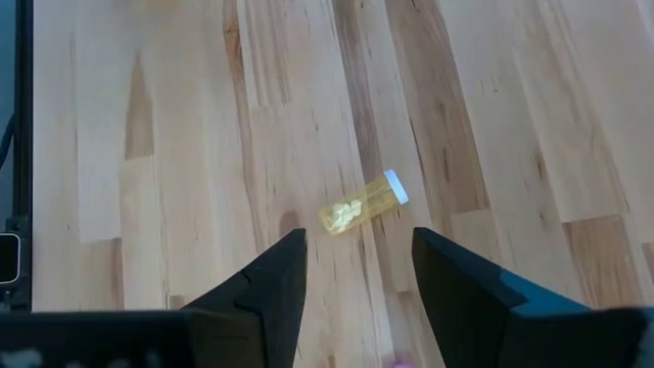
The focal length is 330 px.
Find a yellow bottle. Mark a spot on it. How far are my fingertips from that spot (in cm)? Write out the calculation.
Where the fingertips would meet: at (365, 240), depth ≈ 10.9 cm
Yellow bottle: at (382, 195), depth ≈ 25.1 cm
Ahead = object depth - fingertip depth = 25.1 - 10.9 = 14.2 cm
Right of the fingertips ≈ 2.6 cm
Down from the fingertips ≈ -1.0 cm
Straight-line distance = √(ahead² + right² + down²) = √(14.2² + 2.6² + (-1.0)²) = 14.5 cm
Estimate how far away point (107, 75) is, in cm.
31.6
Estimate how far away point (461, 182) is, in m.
0.24
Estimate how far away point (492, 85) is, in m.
0.25
